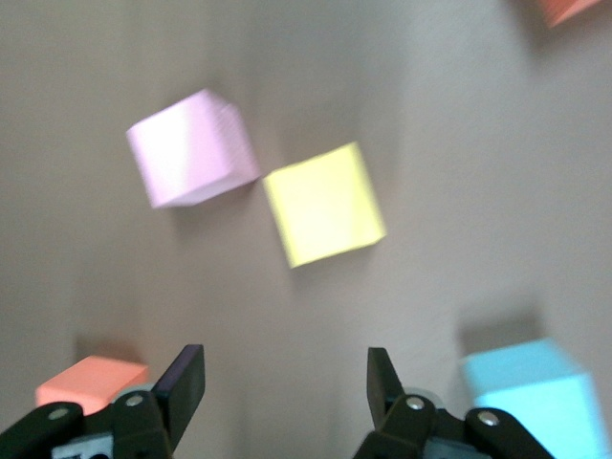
Prompt: For alignment with the pink block seen at (192,147), how should the TCP move sideways and vertically in the tool frame (metres)? Digits only. Count right and up as positive.
Response: [-0.070, 0.113]

Prompt: how far ahead along the gripper direction is the pink block seen at (192,147)
[metres] Digits only.
Response: 0.099

Prompt: How far does the hand need to go straight ahead to be even with the yellow block seen at (321,200) (metres)? Digits only.
Response: 0.082

Prompt: How much do the fingers need to go left or right to get in line with the orange block seen at (92,382) (metres)? Digits only. Positive means right.
Response: -0.176

Prompt: What's the sideways correction so the jaws line up with the light blue cube (metres)? Digits only. Count right as positive.
Response: 0.151

Prompt: gripper to the yellow block seen at (321,200): go left or go right?
Response: right

